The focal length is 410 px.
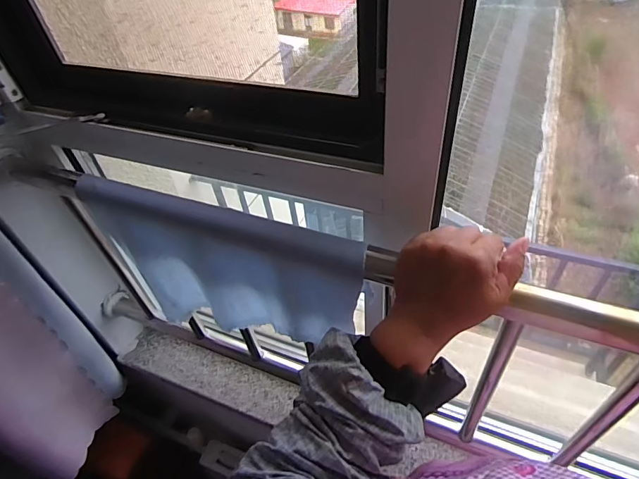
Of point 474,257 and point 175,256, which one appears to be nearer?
point 474,257

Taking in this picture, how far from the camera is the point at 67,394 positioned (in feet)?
2.488

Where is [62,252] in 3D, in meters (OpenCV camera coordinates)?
(-0.470, 0.024, 0.745)

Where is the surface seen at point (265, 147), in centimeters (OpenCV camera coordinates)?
(-6.2, -10.5, 46.4)

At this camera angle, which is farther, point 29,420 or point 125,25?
point 29,420

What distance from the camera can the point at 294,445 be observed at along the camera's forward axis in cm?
34.6

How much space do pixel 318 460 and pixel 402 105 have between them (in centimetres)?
30.4

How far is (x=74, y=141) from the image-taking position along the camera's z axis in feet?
2.065

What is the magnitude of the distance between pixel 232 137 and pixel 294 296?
8.06 inches

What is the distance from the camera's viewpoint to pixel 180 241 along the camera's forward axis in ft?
1.735

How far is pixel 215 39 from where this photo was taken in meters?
0.443

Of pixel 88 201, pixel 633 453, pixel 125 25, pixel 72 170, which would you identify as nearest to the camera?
pixel 125 25

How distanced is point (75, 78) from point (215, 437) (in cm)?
83.4

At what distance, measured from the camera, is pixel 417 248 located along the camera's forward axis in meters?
0.367

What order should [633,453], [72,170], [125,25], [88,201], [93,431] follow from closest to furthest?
[125,25] < [88,201] < [72,170] < [633,453] < [93,431]

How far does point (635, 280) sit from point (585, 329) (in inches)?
42.74

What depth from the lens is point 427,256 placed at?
35.7cm

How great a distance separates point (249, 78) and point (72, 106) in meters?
0.294

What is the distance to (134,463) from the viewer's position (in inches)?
34.11

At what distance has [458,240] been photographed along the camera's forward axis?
35.9 centimetres

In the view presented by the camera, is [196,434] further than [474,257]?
Yes

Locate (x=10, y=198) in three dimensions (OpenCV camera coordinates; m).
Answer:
(-0.476, -0.062, 0.628)

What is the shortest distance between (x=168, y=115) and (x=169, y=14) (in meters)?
0.121
